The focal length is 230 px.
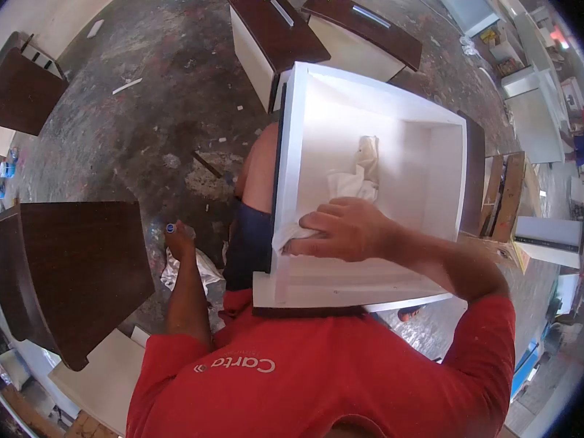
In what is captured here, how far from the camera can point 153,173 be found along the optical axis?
81.8 cm

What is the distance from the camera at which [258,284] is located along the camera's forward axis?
0.367m

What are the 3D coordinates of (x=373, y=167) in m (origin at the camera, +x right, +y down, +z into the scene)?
(0.157, -0.097, 0.401)

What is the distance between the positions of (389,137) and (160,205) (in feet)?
2.850

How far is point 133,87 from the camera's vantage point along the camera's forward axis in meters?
0.755

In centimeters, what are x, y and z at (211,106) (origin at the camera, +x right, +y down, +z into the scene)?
(-33.6, -47.6, 81.8)

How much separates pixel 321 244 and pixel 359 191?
0.410 ft

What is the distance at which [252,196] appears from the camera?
431 mm

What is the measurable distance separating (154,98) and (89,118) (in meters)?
0.436

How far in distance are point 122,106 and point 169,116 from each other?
305 millimetres

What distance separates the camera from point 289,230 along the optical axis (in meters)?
0.295

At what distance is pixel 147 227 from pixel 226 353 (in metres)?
0.805

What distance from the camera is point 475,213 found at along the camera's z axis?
2.301 feet

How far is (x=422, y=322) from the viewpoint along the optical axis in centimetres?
105.0

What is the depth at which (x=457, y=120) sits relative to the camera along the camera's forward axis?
12.72 inches

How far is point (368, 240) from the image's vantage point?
281mm

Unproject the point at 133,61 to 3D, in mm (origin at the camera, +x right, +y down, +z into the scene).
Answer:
(-830, -842, 741)
